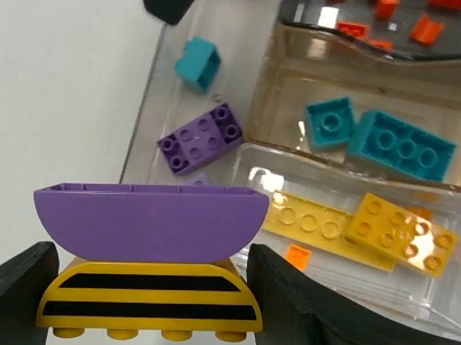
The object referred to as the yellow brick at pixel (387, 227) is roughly 64 millimeters long.
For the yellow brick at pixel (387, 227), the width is 32 millimeters.
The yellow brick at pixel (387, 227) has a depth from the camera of 294 millimeters.
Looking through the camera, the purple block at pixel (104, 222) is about 119 millimeters away.
